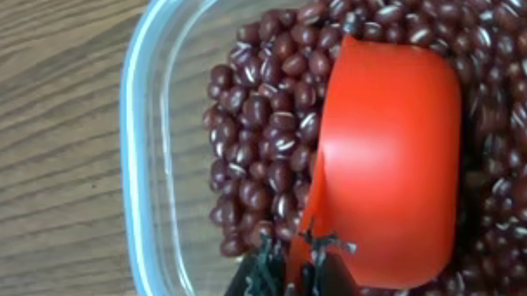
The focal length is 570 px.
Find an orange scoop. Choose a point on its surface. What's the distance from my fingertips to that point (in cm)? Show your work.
Where the fingertips would meet: at (308, 280), depth ≈ 9.5 cm
Orange scoop: at (380, 203), depth ≈ 11.9 cm
Ahead = object depth − fingertip depth = 11.9 − 9.5 = 2.4 cm
Right of the fingertips ≈ 1.5 cm
Down from the fingertips ≈ -0.7 cm
Straight-line distance = √(ahead² + right² + down²) = √(2.4² + 1.5² + (-0.7)²) = 2.9 cm
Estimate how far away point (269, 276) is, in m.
0.080
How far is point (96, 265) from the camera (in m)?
0.238
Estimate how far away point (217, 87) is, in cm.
16.1
